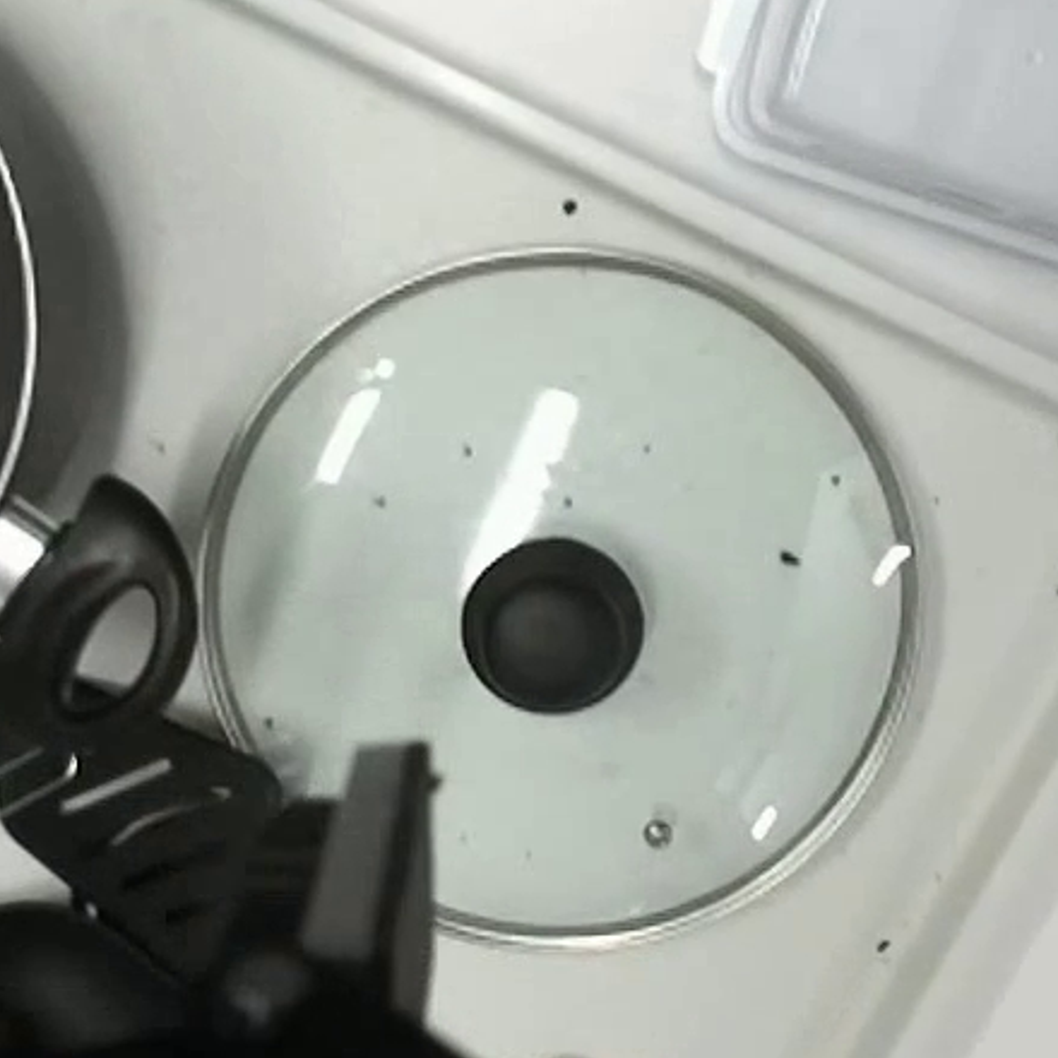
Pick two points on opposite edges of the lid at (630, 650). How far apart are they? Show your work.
Actual span ≈ 24.3 cm
Edge pixels: (323, 343), (816, 836)
Span in pixels = √((816 - 323)² + (836 - 343)²) = 697 px
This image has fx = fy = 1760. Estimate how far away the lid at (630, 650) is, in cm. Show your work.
Depth = focal length × actual span / span in pixels = 1760 × 24.3 / 697 = 61.4 cm
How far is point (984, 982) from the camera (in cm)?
62.3
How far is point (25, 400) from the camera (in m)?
0.507
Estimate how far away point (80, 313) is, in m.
0.596
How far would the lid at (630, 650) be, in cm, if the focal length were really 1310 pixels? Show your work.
Depth = focal length × actual span / span in pixels = 1310 × 24.3 / 697 = 45.7 cm
